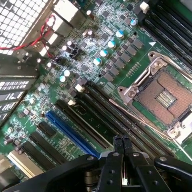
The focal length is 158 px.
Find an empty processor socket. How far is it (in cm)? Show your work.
Pixel: (165, 98)
Opposite edges: (145, 80), (183, 115)
Size in pixels = sqrt((183 - 145)^2 + (115 - 80)^2) = 52 px
Physical size: about 6.2 cm
Depth = focal length * physical size / size in pixels = 158 * 6.2 / 52 = 18.8 cm
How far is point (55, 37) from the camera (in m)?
0.188
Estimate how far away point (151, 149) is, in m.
0.196
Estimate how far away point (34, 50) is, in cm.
19.3
